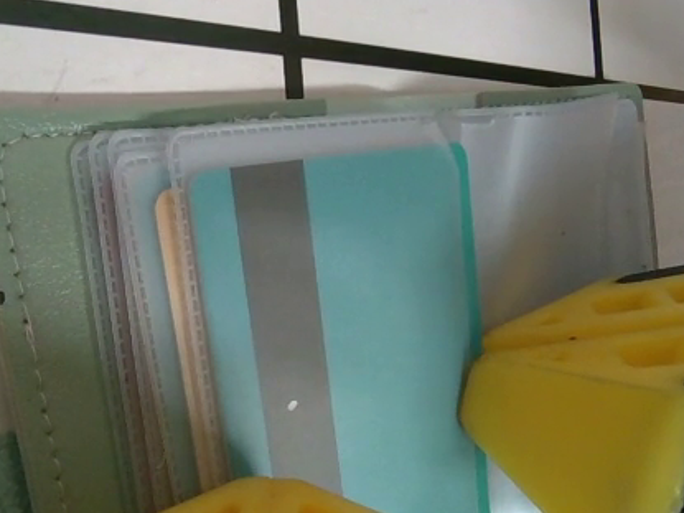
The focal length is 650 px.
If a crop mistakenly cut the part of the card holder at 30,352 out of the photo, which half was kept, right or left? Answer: right
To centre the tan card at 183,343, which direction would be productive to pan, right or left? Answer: left
